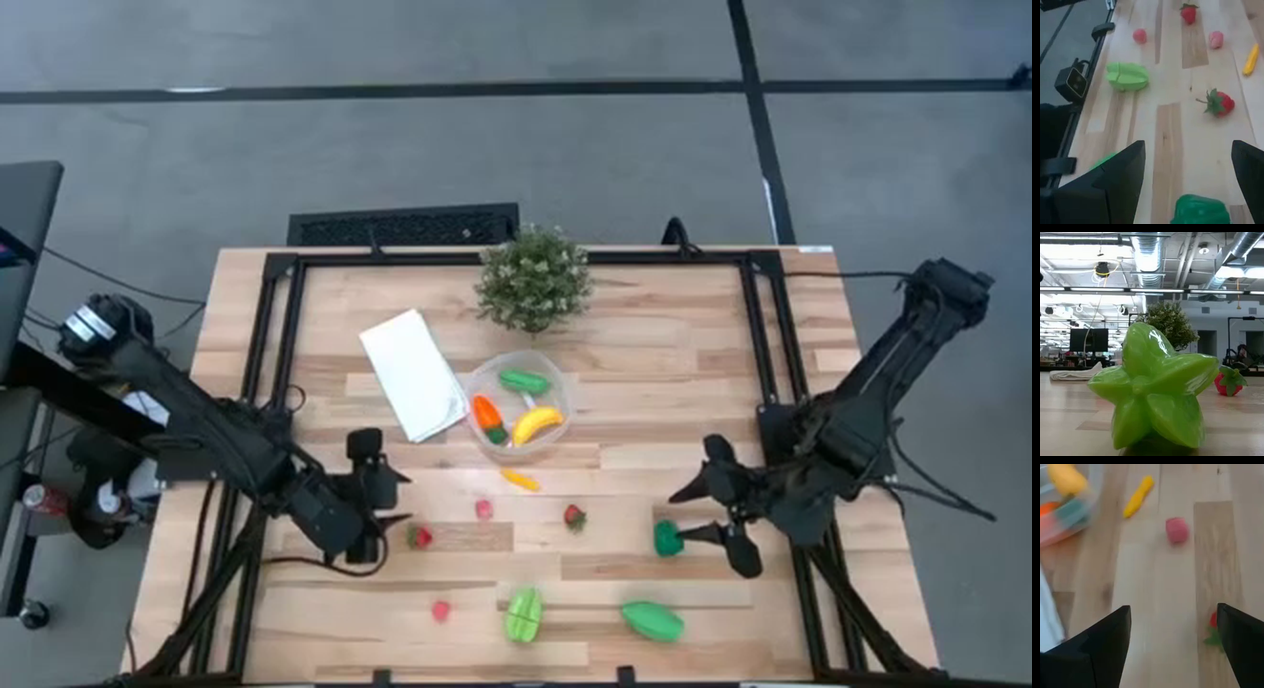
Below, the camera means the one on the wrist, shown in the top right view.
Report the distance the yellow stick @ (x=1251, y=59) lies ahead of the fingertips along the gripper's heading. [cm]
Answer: Roughly 23.5 cm ahead of the tips.
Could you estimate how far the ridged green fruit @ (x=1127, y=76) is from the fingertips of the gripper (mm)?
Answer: approx 253 mm
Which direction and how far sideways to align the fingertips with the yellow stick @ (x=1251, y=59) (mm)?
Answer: Roughly 119 mm right for the yellow stick @ (x=1251, y=59).
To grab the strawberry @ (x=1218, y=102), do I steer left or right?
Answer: I'm going with right.
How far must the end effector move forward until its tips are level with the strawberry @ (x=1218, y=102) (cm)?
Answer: Approximately 15.9 cm.
